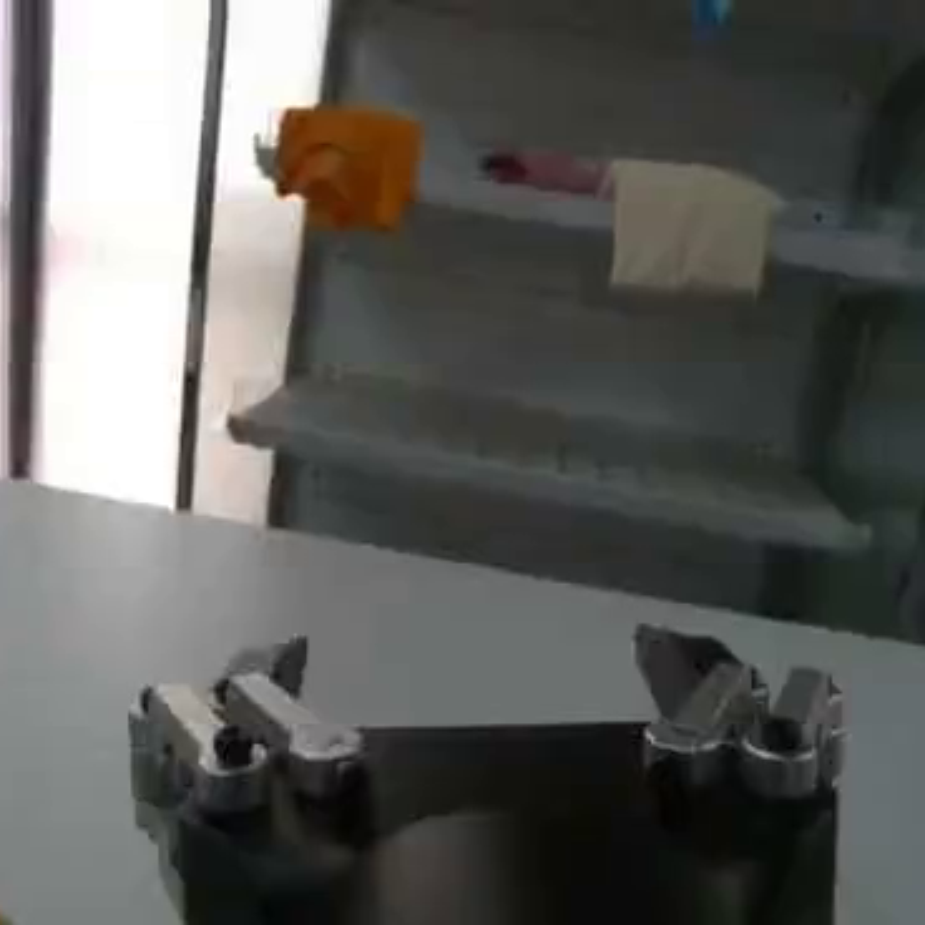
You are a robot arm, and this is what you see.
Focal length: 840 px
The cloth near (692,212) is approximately 19.6 cm in width.
